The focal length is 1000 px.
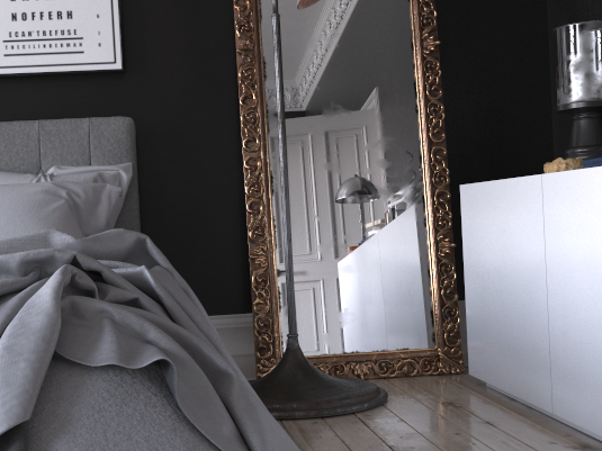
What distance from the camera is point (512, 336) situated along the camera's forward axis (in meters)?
3.90

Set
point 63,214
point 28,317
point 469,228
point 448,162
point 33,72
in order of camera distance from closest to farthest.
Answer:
point 28,317
point 63,214
point 469,228
point 33,72
point 448,162

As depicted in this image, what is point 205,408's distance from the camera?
82.7 inches

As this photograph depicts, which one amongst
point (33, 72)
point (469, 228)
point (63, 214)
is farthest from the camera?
point (33, 72)

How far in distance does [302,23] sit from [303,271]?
1.20 metres

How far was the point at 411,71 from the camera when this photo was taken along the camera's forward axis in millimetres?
4881

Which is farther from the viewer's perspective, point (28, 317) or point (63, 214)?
point (63, 214)

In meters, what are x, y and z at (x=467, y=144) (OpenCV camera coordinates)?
(0.82, -0.40, 5.01)

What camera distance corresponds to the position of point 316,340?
470 centimetres

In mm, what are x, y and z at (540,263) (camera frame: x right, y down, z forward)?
(843, 136, 3588)

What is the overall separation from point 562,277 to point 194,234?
1979 mm

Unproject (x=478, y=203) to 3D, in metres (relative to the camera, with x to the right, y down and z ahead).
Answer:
(0.74, -0.09, 4.21)

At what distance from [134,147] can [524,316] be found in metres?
1.96

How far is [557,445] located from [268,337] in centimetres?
172

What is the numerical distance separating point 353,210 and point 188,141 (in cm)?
86

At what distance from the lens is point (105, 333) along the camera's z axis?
2108mm

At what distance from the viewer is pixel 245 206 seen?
15.4 ft

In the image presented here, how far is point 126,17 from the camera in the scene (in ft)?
15.6

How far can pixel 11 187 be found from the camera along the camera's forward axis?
13.4ft

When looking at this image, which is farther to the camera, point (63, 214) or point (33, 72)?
point (33, 72)

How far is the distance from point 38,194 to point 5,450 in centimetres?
233

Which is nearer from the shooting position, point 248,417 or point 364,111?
point 248,417

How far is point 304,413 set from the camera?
12.6 ft
